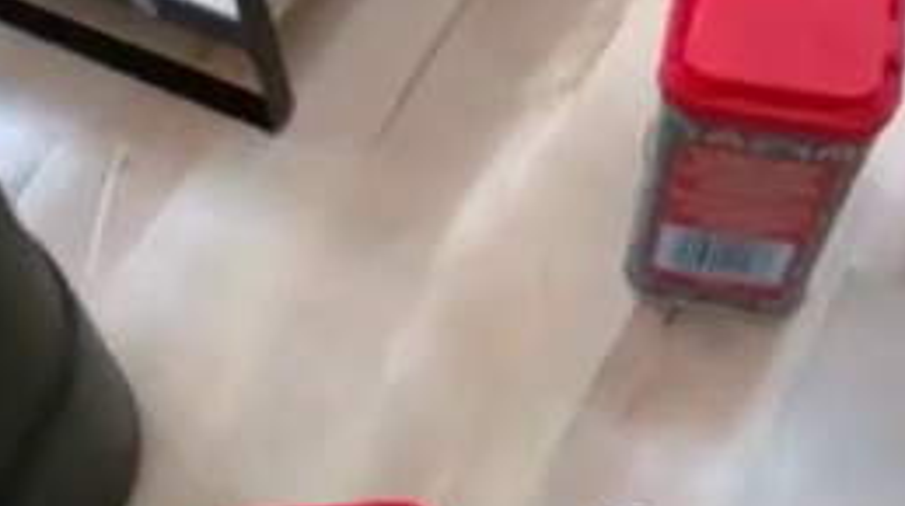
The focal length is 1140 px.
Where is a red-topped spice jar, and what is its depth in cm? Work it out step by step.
Location: (791, 1)
Edge pixels: (661, 80), (888, 120)
Apparent size = √((888 − 661)² + (120 − 80)²) = 230 px
Real size ≈ 4.5 cm
Distance = focal length × real size ÷ apparent size = 1140 × 4.5 ÷ 230 = 22.3 cm
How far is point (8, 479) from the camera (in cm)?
23.2
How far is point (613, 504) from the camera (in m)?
0.280
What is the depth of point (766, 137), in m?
0.232
